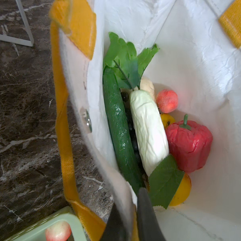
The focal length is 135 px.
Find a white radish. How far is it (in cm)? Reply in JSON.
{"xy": [148, 131], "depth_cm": 18.6}
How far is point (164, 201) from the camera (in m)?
0.177
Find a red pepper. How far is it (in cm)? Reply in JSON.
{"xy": [190, 144], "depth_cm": 19.1}
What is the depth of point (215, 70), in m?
0.173
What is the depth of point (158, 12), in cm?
17.0
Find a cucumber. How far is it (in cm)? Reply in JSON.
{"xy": [121, 133], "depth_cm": 18.8}
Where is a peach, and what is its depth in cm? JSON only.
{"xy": [167, 101], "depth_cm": 23.7}
